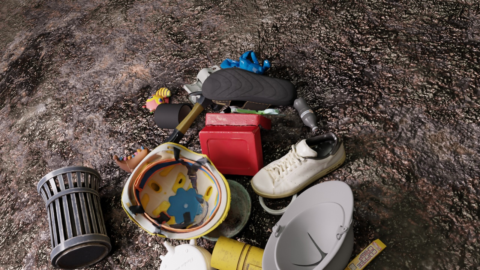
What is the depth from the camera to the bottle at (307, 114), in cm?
91.2
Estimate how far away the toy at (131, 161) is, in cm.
100.1
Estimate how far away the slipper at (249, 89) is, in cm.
98.0
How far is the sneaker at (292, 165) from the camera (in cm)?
80.3
